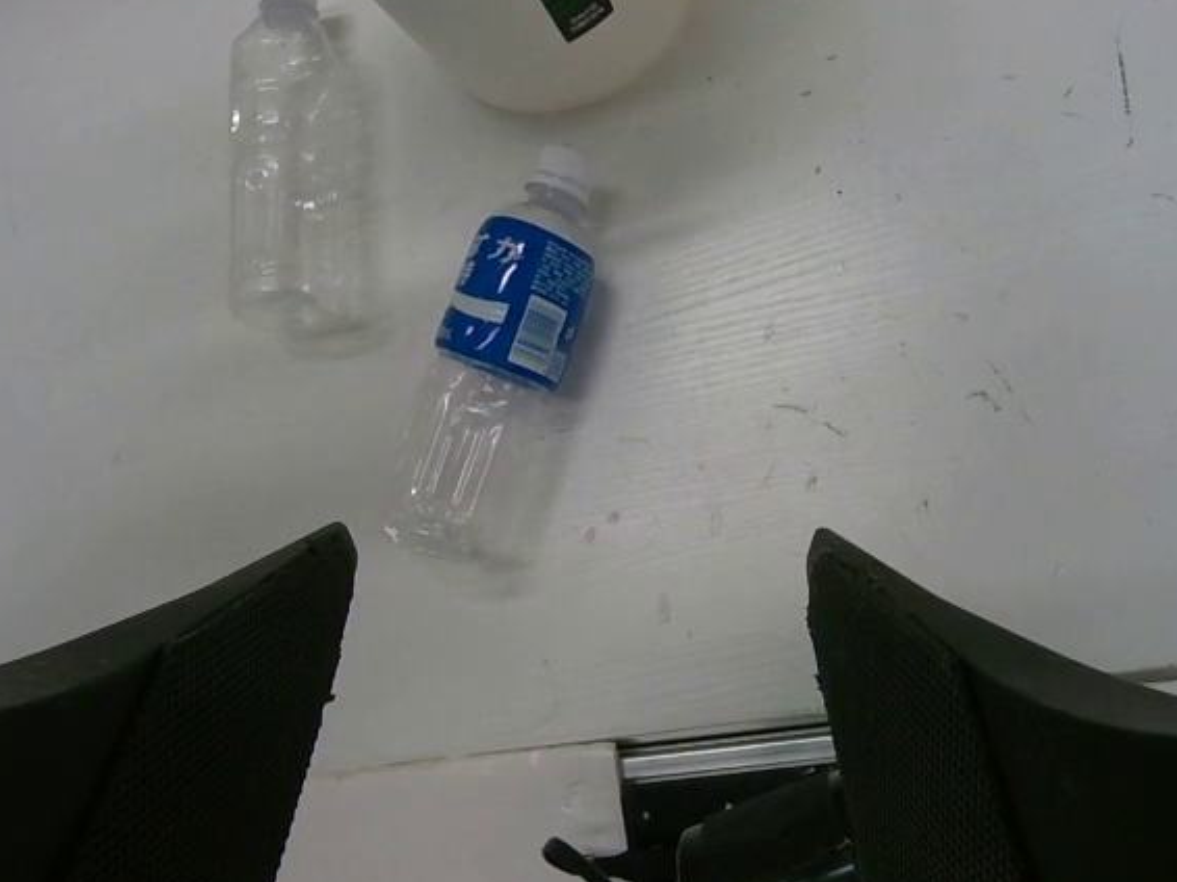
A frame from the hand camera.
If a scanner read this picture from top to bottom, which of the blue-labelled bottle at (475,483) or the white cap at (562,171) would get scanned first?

The white cap.

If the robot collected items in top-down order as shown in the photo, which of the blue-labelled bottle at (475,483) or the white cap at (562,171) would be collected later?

The blue-labelled bottle.

